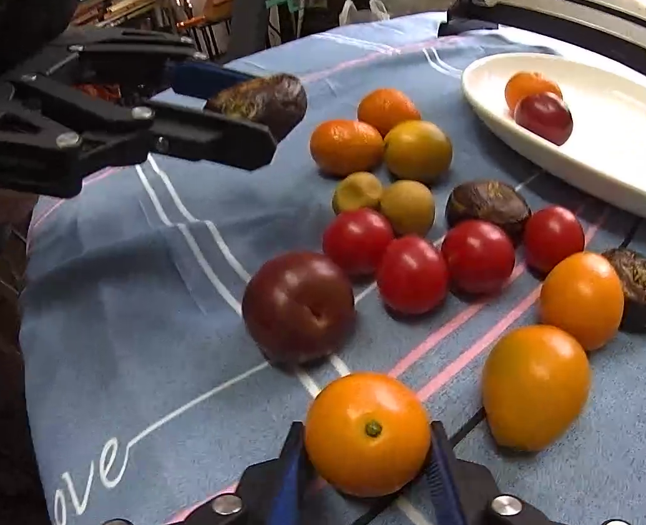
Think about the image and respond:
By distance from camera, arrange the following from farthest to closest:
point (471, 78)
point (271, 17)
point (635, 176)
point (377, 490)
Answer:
1. point (271, 17)
2. point (471, 78)
3. point (635, 176)
4. point (377, 490)

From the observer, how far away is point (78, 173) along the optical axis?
0.099m

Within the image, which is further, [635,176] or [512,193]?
[635,176]

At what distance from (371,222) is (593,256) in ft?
0.304

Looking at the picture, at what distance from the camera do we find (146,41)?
0.521ft

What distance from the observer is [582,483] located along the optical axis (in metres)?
0.090

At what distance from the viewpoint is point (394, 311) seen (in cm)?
15.4

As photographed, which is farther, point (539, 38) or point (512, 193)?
point (539, 38)

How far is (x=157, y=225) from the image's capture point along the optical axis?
22.7cm

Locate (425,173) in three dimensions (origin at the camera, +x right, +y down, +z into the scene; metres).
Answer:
(0.055, -0.051, 0.205)

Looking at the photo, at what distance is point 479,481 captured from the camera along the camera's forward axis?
0.076 metres

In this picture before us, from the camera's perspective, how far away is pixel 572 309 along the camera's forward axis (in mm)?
117

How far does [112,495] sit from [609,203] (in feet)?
0.907

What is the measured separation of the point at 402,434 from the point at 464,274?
2.94 inches

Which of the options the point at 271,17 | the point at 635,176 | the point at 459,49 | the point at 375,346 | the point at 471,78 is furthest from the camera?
the point at 271,17

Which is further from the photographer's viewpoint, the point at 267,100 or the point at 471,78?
the point at 471,78

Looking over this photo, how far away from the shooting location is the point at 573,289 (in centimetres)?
11.8

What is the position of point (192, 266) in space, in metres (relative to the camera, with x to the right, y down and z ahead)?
(-0.067, 0.000, 0.191)

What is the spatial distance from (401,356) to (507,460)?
55 millimetres

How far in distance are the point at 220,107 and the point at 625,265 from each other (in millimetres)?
179

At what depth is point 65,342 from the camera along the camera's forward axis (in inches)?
6.46

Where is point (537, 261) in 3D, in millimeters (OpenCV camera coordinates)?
(94, -3, 151)

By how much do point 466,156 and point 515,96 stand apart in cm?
7.2
